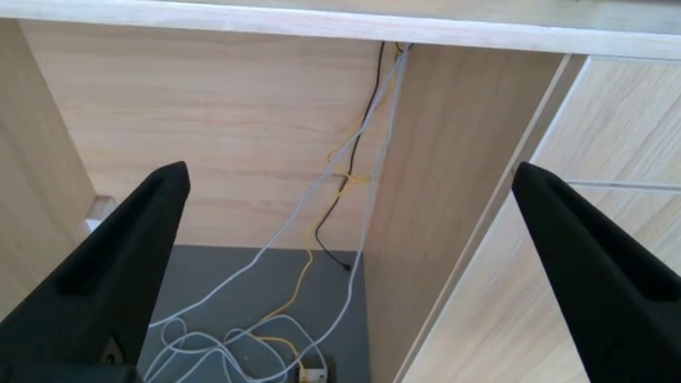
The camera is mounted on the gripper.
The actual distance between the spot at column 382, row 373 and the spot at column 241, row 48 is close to 75 cm.
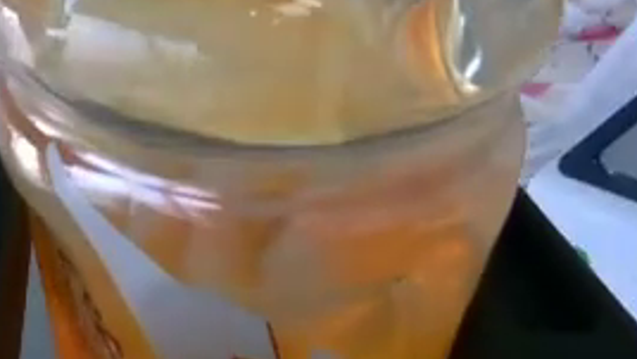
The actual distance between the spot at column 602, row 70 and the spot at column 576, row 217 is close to 17 cm.
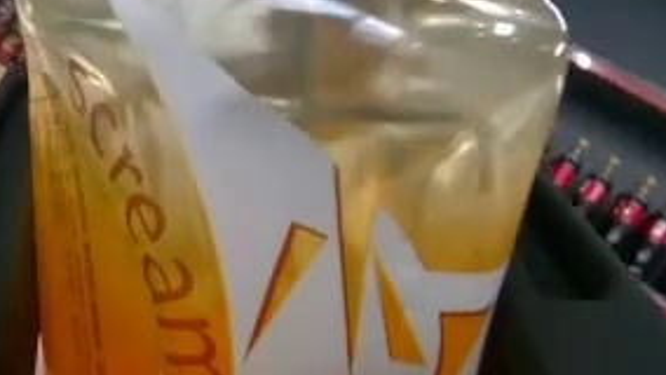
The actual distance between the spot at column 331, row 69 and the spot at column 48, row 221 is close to 4 cm.
